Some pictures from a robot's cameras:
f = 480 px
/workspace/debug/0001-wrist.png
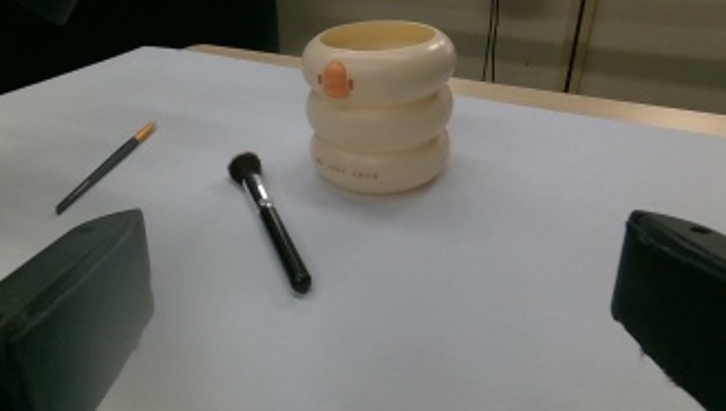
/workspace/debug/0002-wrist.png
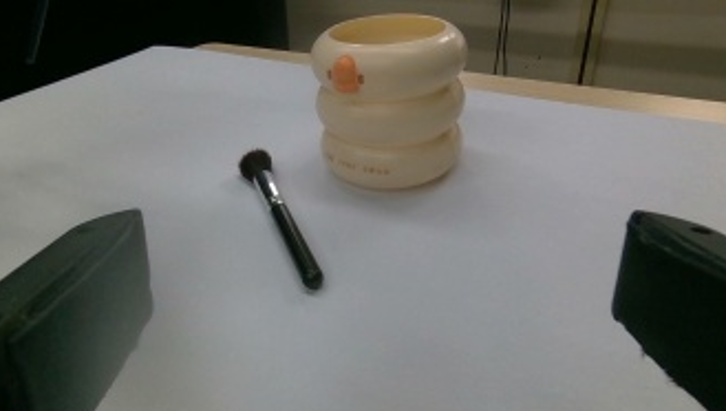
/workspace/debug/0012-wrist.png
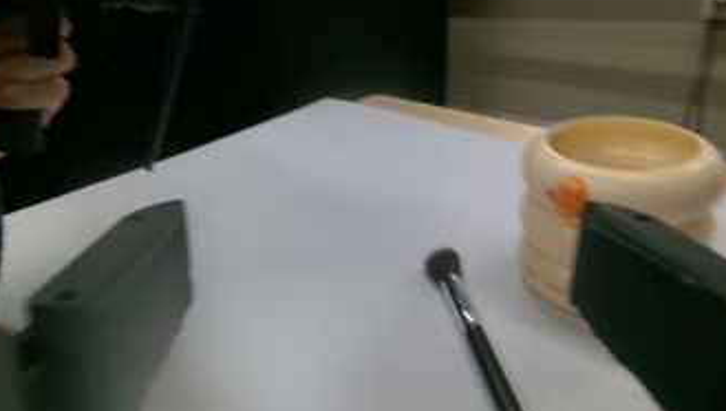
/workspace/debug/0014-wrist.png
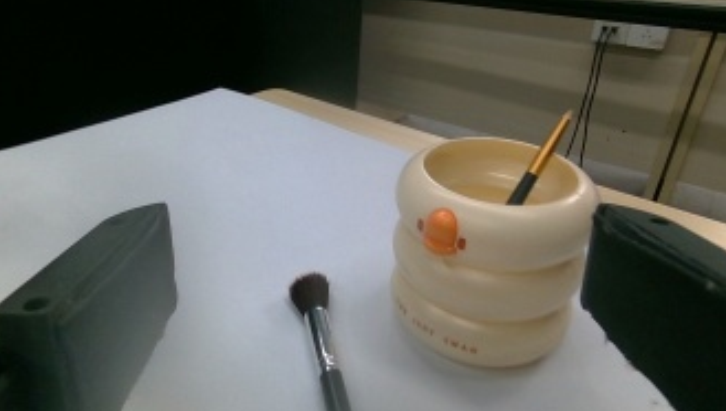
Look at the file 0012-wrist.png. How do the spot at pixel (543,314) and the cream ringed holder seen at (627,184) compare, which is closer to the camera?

The cream ringed holder seen at (627,184).

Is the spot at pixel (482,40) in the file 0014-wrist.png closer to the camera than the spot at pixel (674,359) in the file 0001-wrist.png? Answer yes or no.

No.

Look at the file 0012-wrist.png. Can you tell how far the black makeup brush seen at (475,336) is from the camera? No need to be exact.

28 centimeters.

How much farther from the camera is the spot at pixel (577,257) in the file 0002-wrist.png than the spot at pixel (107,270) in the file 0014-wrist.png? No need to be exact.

20 centimeters.

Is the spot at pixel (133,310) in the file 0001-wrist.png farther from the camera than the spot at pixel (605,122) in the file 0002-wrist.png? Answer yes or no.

No.

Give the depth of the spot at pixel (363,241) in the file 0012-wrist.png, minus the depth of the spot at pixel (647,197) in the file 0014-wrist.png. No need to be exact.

-106 centimeters.

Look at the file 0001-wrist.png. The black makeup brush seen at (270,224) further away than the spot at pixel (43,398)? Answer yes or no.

Yes.

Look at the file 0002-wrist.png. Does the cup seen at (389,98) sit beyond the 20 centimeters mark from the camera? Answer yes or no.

Yes.

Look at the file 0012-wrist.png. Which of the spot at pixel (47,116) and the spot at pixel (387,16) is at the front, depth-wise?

The spot at pixel (47,116).

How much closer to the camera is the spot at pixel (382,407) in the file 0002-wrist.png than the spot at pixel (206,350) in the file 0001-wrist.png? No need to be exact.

3 centimeters.

